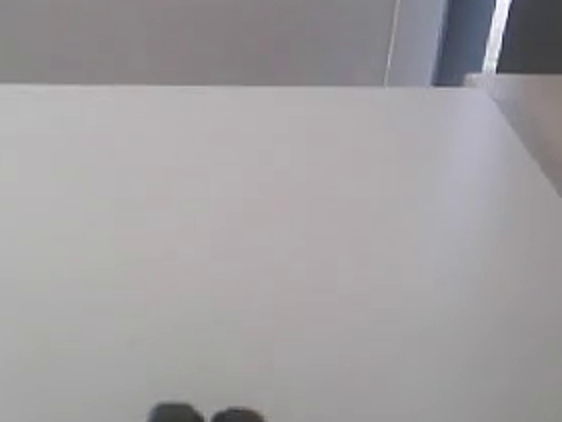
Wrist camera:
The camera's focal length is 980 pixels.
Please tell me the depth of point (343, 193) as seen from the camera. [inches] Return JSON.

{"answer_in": 24.8}

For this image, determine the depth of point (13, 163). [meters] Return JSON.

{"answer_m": 0.652}

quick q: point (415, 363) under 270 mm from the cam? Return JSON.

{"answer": false}

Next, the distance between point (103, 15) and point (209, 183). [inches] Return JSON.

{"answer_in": 16.4}

